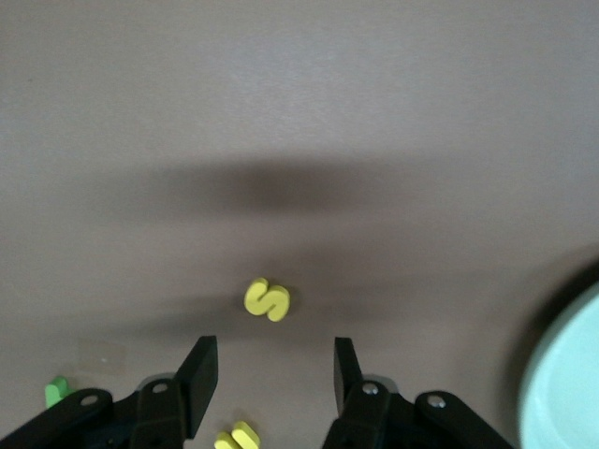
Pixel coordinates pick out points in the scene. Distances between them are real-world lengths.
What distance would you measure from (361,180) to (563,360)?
0.523ft

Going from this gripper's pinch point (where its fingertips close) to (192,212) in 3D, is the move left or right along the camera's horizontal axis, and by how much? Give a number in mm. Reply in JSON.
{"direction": "left", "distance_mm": 50}

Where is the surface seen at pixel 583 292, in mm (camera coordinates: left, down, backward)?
(-164, 39, -208)

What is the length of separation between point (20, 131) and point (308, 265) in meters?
0.173

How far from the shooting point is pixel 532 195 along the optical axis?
7.77 inches

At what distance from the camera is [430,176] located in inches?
7.73

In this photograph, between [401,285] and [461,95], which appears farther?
[401,285]

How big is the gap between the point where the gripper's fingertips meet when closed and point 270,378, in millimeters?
71

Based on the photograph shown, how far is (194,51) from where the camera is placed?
0.184m

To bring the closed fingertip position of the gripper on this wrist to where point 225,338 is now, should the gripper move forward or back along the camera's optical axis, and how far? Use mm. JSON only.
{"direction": "forward", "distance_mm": 56}

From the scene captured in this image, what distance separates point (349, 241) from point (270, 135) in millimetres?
73

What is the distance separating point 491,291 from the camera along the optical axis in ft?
0.688

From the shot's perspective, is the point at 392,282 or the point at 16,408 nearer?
the point at 392,282

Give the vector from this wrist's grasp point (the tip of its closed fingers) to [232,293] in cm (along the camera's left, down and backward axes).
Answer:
(3.0, -2.0, -4.9)

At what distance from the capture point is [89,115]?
19.2 cm

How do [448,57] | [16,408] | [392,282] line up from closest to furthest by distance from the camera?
1. [448,57]
2. [392,282]
3. [16,408]

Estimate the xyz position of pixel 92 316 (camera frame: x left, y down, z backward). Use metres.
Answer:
(0.127, 0.055, -0.218)

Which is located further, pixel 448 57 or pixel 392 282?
pixel 392 282

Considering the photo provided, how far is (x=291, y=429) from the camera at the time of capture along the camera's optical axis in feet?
0.765

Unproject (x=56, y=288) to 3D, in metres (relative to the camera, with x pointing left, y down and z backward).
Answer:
(0.146, 0.037, -0.214)

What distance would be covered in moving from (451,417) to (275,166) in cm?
14.1

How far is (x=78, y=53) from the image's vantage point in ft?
0.608

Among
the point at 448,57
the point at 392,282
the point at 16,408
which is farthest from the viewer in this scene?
the point at 16,408

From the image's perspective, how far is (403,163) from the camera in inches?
7.68

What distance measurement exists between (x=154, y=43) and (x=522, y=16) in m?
0.185

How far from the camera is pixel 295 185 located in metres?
0.199

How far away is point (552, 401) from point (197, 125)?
261 millimetres
